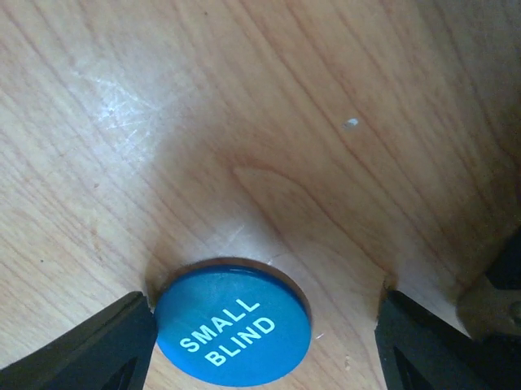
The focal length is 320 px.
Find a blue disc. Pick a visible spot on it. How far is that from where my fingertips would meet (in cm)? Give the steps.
Where the fingertips would meet: pixel (264, 307), depth: about 9.5 cm
Blue disc: pixel (234, 325), depth: about 9.5 cm
Forward = object depth - fingertip depth = 9.5 - 9.5 = 0.0 cm
Right of the fingertips: about -0.9 cm
Down from the fingertips: about 0.5 cm
Total distance = sqrt(forward^2 + right^2 + down^2) = sqrt(0.0^2 + (-0.9)^2 + 0.5^2) = 1.0 cm
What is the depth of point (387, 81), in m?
0.069
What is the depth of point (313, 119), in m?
0.073
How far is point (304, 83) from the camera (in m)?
0.070
